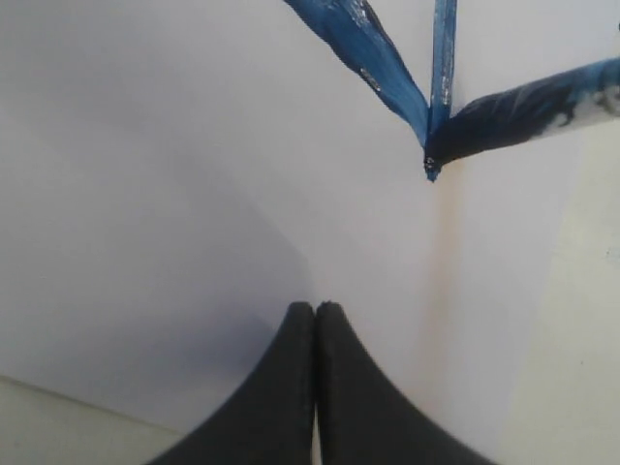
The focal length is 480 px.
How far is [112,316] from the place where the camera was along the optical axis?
113 mm

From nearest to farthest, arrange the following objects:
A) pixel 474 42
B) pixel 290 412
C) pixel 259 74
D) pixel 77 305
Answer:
pixel 290 412 → pixel 77 305 → pixel 259 74 → pixel 474 42

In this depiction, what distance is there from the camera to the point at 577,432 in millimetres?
171

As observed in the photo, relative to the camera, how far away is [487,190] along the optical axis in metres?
0.166

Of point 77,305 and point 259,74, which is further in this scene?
point 259,74

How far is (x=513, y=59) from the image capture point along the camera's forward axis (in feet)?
0.585

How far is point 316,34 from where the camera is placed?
14.3 centimetres

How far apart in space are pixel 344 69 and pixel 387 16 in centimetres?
2.4

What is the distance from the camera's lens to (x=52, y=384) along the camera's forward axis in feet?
0.349

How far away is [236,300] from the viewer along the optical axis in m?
0.125

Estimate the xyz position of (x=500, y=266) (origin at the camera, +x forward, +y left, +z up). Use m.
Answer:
(0.165, -0.066, -0.019)

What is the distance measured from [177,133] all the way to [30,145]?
0.033 m

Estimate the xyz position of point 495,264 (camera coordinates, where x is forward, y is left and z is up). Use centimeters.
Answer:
(16.4, -6.4, -1.8)

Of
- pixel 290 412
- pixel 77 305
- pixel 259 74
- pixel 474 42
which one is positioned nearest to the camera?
pixel 290 412

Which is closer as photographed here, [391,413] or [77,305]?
[391,413]

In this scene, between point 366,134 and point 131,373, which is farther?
point 366,134

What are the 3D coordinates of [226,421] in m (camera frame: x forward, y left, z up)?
(0.069, 0.012, -0.030)

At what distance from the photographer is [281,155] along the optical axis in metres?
0.135

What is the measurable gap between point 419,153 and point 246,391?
0.103m

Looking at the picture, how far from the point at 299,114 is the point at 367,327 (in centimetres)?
6.5

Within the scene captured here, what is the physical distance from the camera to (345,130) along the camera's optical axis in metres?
0.145

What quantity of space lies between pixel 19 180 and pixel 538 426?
0.172 m

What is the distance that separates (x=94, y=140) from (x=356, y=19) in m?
0.084
